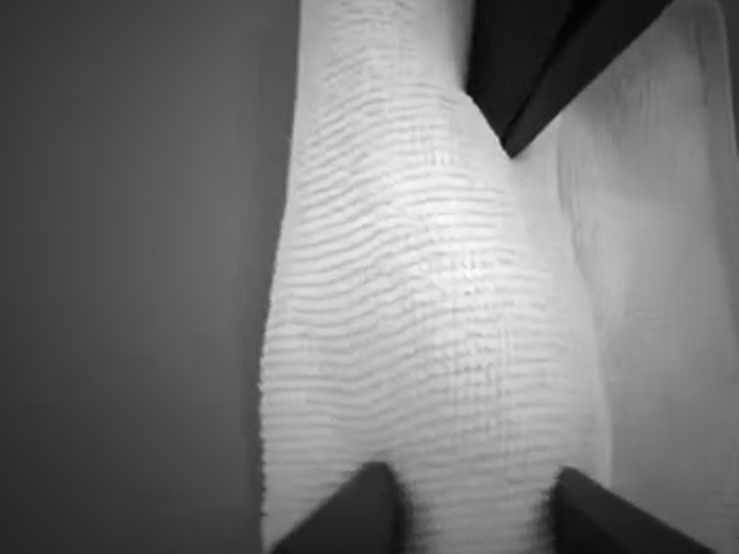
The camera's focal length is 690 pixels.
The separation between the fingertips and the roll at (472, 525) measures 17 mm.
